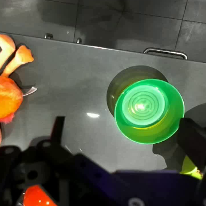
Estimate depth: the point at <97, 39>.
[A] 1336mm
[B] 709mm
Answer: A
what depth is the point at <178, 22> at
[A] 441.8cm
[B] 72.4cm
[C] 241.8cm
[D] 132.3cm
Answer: D
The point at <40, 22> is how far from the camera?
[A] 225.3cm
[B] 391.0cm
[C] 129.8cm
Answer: C
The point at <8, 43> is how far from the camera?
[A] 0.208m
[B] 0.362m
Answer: B
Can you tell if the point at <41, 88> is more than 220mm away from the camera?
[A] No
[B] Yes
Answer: B
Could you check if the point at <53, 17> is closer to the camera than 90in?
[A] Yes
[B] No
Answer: A
